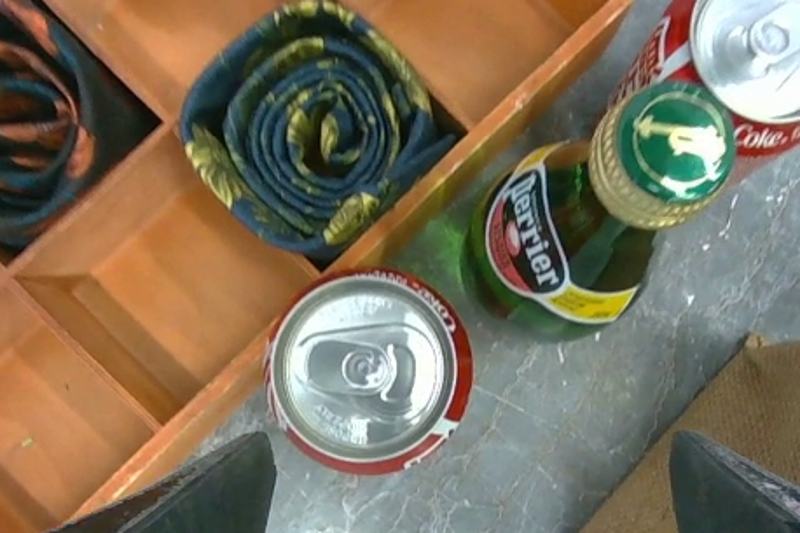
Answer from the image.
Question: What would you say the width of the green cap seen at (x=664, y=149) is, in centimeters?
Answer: about 3 centimeters

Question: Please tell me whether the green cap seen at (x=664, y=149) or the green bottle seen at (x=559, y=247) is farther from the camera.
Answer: the green bottle

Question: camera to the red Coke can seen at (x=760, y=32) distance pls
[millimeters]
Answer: about 211 millimeters

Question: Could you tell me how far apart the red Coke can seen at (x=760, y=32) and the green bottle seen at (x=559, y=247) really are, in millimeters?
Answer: about 103 millimeters

